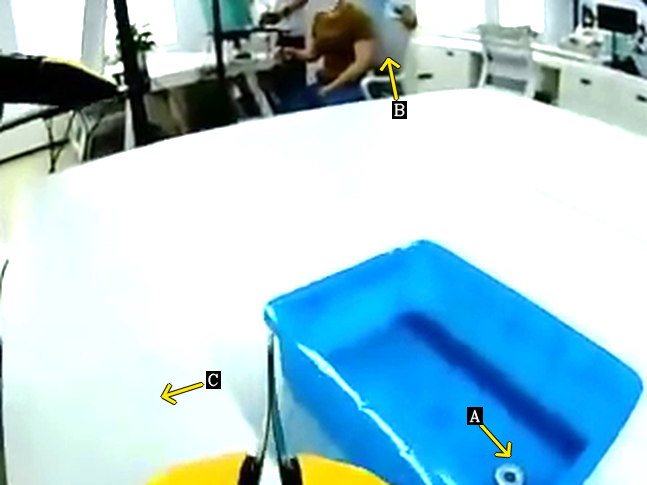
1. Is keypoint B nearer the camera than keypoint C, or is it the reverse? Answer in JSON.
{"answer": "keypoint C"}
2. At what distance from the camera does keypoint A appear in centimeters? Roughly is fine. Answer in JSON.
{"answer_cm": 18}
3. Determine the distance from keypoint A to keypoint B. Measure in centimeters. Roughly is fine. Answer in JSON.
{"answer_cm": 224}
